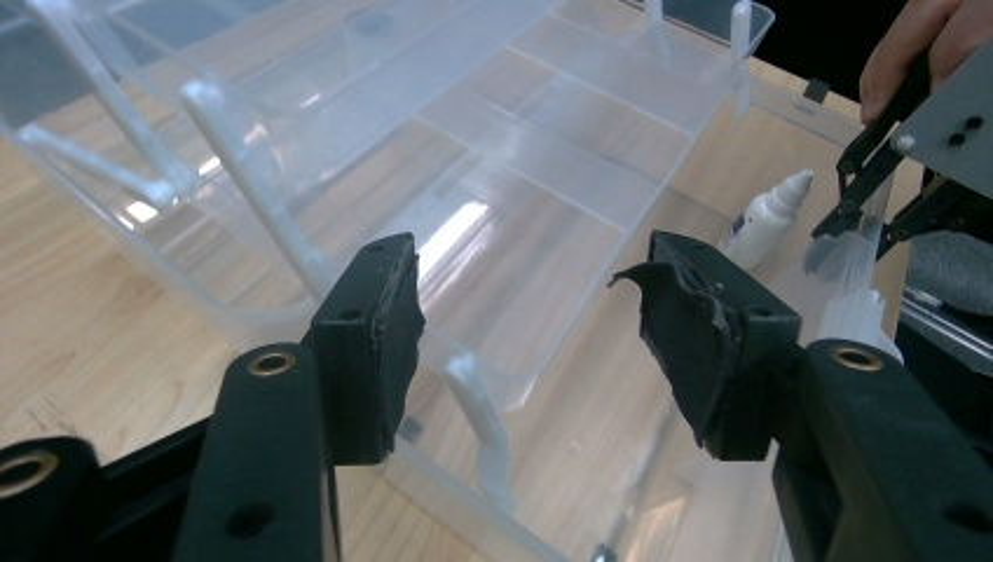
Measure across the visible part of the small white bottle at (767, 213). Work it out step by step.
Physical size ≈ 3.1 cm
Endpoints: (751, 199), (788, 231)
Size in the image = sqrt((788 - 751)^2 + (231 - 199)^2) = 49 px
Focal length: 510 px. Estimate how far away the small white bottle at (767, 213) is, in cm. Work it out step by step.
Distance = focal length * physical size / size in the image = 510 * 3.1 / 49 = 32.3 cm
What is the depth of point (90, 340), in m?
0.281
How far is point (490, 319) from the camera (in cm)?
32.0
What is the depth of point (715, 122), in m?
0.472
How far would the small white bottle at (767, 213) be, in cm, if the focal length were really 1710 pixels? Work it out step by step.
Distance = focal length * physical size / size in the image = 1710 * 3.1 / 49 = 108.2 cm
